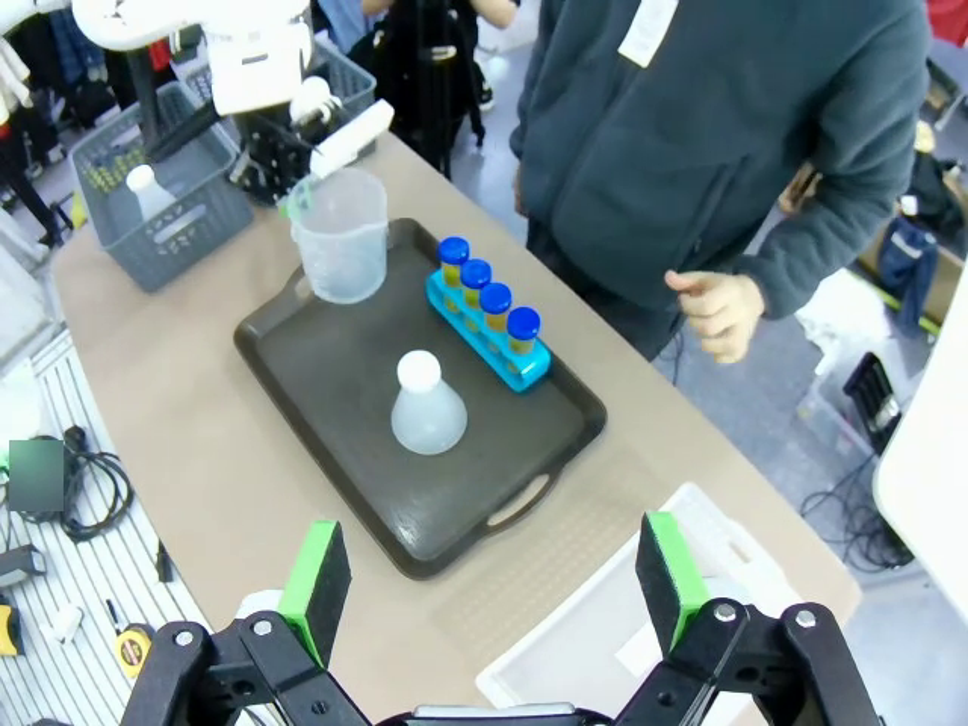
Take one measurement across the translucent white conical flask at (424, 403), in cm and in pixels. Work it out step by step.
True size ≈ 7.2 cm
Endpoints: (395, 403), (463, 403)
Size in pixels = 463 − 395 = 68 px
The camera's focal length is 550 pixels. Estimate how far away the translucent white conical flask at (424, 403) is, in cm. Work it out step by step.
Depth = focal length × true size ÷ size in pixels = 550 × 7.2 ÷ 68 = 58.2 cm
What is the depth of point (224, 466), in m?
0.595
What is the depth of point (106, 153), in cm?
71.9
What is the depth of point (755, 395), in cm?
164.9
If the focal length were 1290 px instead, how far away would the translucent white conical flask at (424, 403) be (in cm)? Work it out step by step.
Depth = focal length × true size ÷ size in pixels = 1290 × 7.2 ÷ 68 = 136.6 cm
